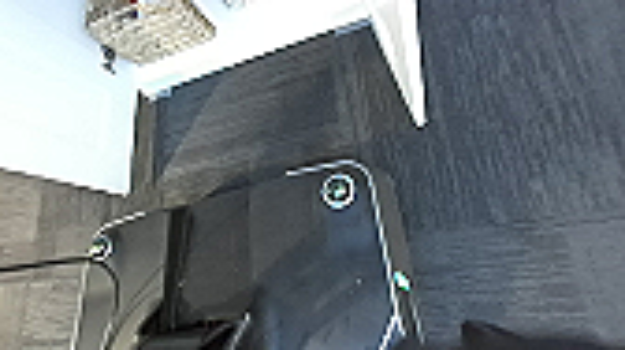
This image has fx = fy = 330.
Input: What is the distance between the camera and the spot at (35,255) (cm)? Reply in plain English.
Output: Relative to the camera, the spot at (35,255) sits at a depth of 116.1cm.
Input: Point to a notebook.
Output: I don't see any notebook in this image.
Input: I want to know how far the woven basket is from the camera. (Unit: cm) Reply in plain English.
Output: The range from the camera to the woven basket is 92.1cm.
